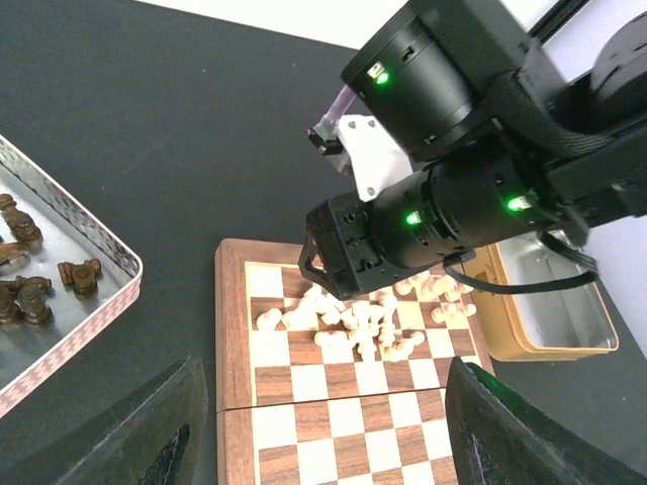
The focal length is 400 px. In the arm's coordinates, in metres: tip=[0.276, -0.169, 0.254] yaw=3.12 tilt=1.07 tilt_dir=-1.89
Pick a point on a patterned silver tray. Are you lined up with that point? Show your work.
Patterned silver tray: pixel (84, 241)
Going straight down, the gripper lands at: (170, 450)
Gap right in the picture ≈ -0.097 m
Gap up in the picture ≈ 0.146 m
Picture right, in the arm's axes = (cos(yaw), sin(yaw)) = (cos(3.12), sin(3.12)) = (-1.000, 0.022)
Picture up, in the arm's axes = (-sin(yaw), cos(yaw)) = (-0.022, -1.000)
Move = gap right × picture right + gap up × picture up = -0.097 × (-1.000, 0.022) + 0.146 × (-0.022, -1.000) = (0.094, -0.148) m
Target = tip + move = (0.276, -0.169) + (0.094, -0.148) = (0.370, -0.317) m
Length of the move = √(0.094² + (-0.148)²) = 0.175 m
Lined up (within 0.02 m)? 0.175 ≥ 0.02, so no
